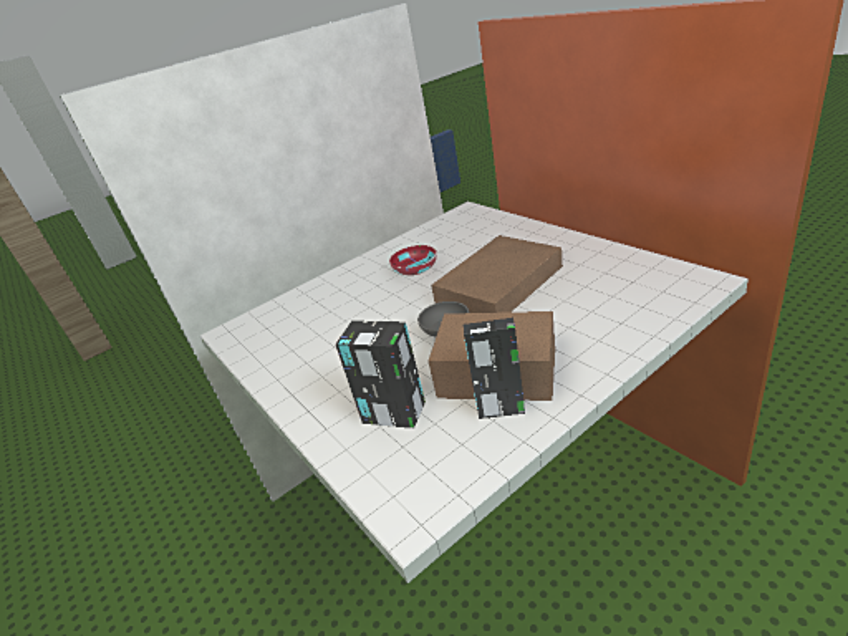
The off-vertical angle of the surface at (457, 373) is 0°.
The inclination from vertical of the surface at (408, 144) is 0°.
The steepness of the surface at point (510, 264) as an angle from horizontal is 0°.
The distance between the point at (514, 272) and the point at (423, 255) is 257 millimetres.
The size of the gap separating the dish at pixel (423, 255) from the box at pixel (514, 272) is 83 millimetres.
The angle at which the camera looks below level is 33°.
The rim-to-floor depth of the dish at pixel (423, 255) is 22 millimetres.
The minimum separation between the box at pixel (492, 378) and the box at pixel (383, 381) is 78 millimetres.
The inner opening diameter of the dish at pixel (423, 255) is 92 millimetres.
